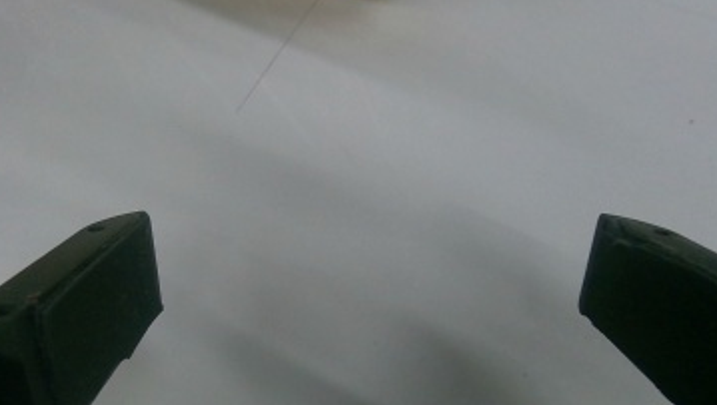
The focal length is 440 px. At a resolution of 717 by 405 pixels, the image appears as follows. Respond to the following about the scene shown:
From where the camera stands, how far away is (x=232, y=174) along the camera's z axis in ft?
0.458

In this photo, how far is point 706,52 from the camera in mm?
190

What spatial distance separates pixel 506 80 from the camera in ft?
0.562

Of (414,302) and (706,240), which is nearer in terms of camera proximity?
(414,302)

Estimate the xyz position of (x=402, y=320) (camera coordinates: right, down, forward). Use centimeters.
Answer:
(1.2, 3.4, 12.4)

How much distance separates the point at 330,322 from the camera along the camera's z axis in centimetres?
12.2

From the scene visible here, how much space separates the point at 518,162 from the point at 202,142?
0.356 ft

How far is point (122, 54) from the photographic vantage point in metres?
0.157

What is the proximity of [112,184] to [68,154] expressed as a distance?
0.020 meters

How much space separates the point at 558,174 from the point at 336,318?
0.092 meters

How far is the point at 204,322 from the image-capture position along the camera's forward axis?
0.117m

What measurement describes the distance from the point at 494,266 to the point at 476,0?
12.0 centimetres

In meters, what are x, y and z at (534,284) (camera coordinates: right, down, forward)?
(0.053, 0.025, 0.135)

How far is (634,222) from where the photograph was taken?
86mm

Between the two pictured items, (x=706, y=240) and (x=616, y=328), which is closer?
(x=616, y=328)

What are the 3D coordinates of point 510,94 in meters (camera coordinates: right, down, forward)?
(0.057, -0.041, 0.168)

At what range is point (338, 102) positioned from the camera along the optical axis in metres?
0.158

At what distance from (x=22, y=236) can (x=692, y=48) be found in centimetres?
25.8

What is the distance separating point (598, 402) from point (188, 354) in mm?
112

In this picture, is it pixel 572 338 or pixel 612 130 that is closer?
pixel 572 338

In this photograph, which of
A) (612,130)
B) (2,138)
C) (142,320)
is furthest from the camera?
(612,130)

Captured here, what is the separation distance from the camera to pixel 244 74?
0.159 m

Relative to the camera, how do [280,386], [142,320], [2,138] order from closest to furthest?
[142,320], [280,386], [2,138]
